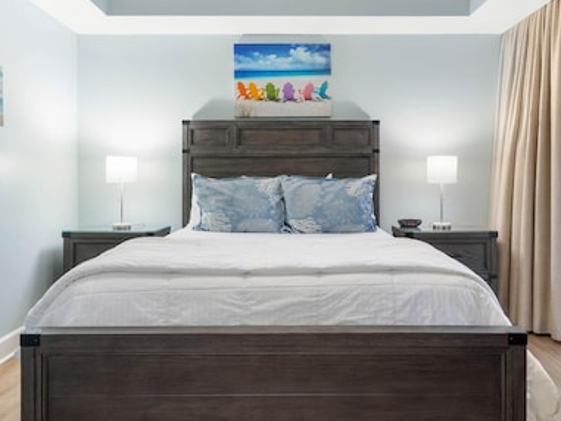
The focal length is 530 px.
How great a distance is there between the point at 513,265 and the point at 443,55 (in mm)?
1752

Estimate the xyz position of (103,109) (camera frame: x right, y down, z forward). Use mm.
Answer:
(-1442, -825, 4307)

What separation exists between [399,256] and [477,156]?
100 inches

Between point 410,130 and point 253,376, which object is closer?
point 253,376

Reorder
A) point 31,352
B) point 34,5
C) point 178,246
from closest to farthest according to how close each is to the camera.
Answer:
point 31,352, point 178,246, point 34,5

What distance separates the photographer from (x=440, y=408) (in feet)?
5.44

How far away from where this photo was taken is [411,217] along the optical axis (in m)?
4.34

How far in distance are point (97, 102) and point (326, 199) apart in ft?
7.00

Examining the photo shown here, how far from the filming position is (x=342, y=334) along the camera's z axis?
5.40ft

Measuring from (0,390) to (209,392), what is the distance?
1745 millimetres

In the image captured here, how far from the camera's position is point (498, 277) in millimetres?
3937

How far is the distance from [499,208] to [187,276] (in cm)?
298

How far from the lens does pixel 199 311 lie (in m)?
1.78

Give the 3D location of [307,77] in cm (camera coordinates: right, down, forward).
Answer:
(21, -108, 428)

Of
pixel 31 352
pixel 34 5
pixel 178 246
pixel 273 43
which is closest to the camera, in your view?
pixel 31 352

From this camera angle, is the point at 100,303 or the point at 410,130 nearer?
the point at 100,303

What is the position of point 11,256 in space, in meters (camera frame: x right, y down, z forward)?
(-1.70, 0.29, 3.35)

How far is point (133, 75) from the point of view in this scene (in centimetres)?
429

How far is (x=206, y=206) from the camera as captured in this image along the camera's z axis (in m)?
3.48

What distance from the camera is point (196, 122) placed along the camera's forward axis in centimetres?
415

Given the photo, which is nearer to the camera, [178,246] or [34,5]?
[178,246]

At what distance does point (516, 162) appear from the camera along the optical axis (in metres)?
3.90

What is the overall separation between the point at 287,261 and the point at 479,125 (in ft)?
9.42
